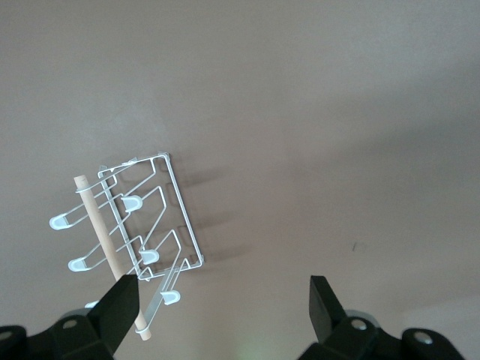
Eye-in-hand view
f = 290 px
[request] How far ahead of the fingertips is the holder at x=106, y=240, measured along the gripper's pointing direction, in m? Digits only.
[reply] 0.211
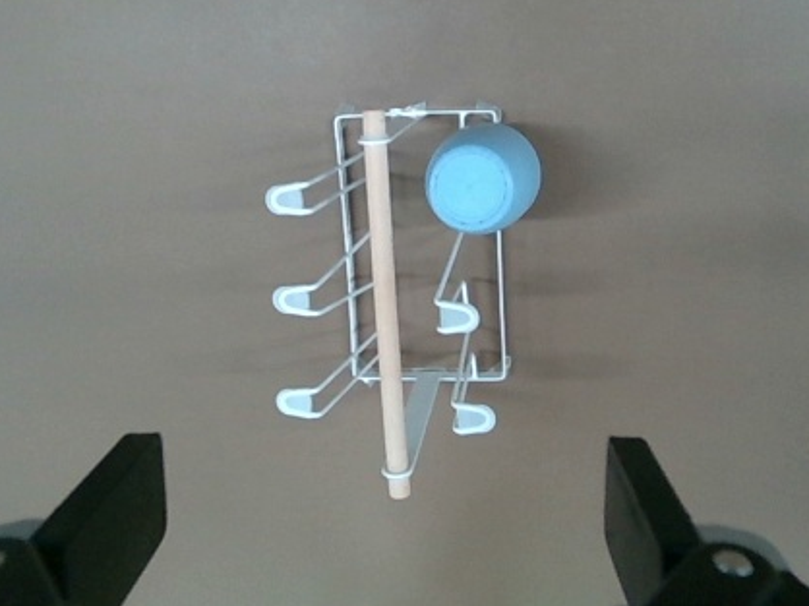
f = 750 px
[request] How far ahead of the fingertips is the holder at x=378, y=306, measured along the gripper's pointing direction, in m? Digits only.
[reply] 0.294
